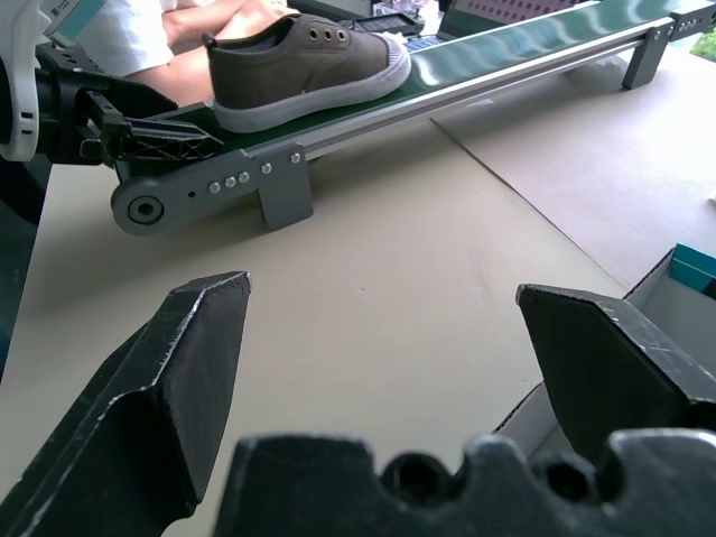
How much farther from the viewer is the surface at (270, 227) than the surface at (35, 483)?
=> 305 mm
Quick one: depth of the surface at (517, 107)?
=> 501 mm
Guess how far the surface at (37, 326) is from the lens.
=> 297 mm
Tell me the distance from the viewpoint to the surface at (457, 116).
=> 490 mm
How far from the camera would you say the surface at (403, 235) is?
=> 350 mm
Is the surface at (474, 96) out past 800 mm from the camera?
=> No
